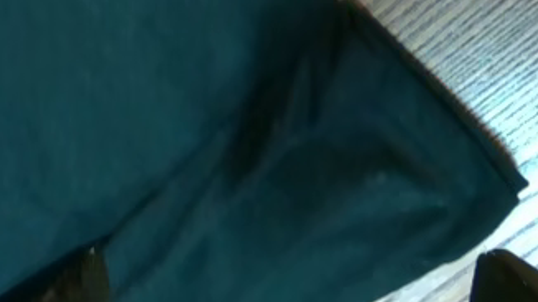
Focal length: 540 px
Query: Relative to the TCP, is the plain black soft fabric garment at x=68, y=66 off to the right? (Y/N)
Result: N
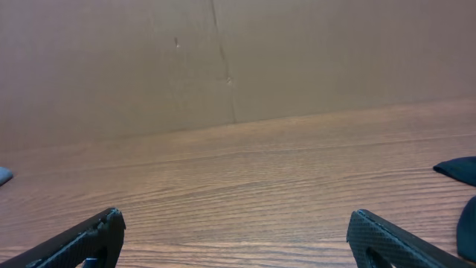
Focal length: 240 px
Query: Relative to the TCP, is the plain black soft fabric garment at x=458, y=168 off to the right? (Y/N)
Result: Y
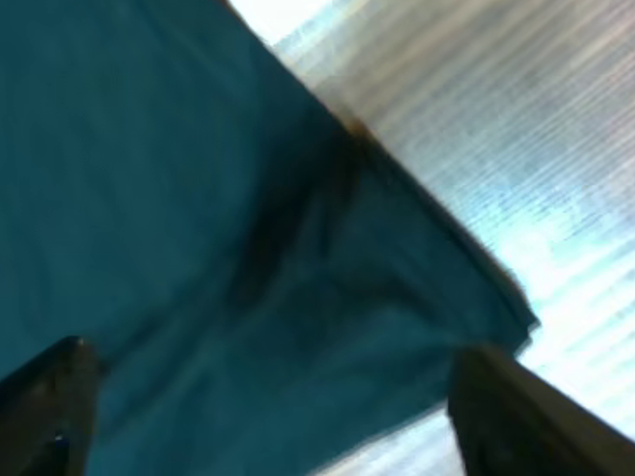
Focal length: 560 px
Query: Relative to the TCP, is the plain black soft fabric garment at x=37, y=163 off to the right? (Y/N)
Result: N
